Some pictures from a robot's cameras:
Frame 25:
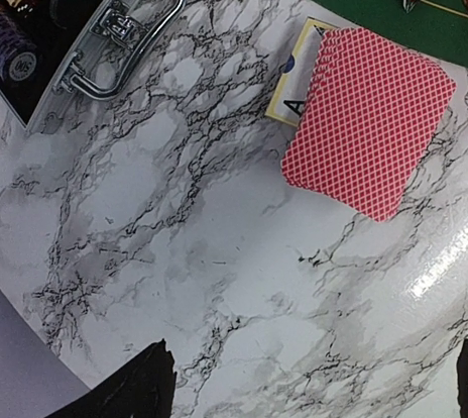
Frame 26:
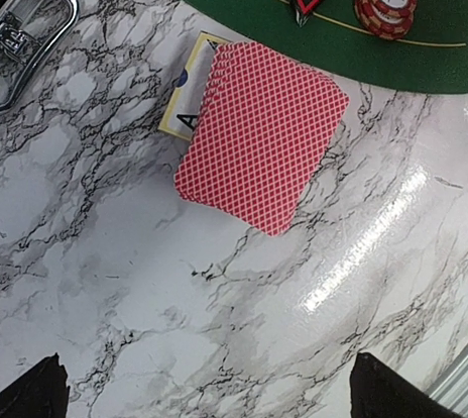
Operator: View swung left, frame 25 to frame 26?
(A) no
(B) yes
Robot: A
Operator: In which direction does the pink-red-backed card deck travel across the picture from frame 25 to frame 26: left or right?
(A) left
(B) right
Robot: A
